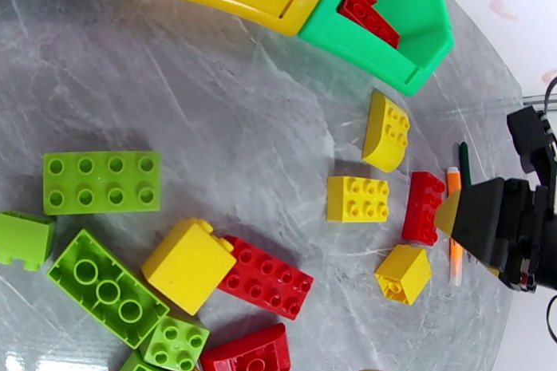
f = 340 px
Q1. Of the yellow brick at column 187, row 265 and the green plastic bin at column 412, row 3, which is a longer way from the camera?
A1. green plastic bin

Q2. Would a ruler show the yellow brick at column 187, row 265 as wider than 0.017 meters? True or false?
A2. True

